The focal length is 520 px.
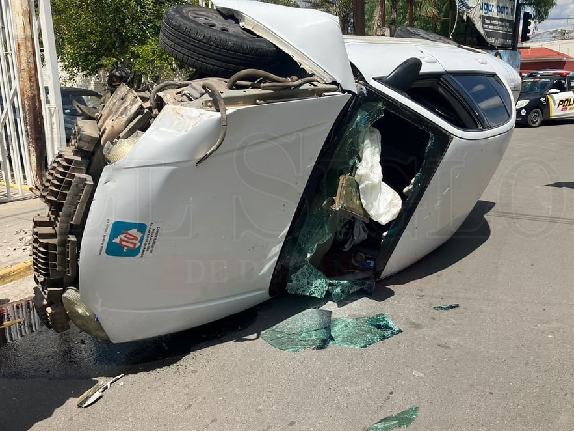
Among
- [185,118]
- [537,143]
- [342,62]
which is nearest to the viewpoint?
[185,118]

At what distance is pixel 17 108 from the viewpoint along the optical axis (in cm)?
695

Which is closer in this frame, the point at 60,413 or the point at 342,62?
the point at 60,413

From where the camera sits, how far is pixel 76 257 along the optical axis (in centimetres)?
298

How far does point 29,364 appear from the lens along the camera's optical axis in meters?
3.43

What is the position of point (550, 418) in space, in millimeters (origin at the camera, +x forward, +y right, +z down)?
(2712, 1375, 1055)

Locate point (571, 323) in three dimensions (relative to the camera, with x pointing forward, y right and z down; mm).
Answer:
(3743, 2048, 780)

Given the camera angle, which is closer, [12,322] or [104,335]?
[104,335]

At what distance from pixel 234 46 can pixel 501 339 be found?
2684 mm

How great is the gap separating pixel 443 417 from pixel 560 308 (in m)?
1.82

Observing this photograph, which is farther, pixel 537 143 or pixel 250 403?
pixel 537 143

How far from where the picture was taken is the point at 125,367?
10.9ft

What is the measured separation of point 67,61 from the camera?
38.3 ft

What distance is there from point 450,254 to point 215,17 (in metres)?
3.15

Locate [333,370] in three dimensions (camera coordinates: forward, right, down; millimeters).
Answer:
(3203, 287, 950)

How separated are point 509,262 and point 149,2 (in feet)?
28.9

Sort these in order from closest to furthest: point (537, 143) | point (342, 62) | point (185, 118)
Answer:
1. point (185, 118)
2. point (342, 62)
3. point (537, 143)

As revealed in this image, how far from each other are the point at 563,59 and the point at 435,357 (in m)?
50.0

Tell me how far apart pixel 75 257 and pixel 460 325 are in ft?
8.66

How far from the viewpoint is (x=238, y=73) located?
10.4ft

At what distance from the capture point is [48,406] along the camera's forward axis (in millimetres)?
2960

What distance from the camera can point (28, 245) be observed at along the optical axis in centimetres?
536

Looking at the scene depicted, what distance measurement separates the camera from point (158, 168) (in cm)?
281
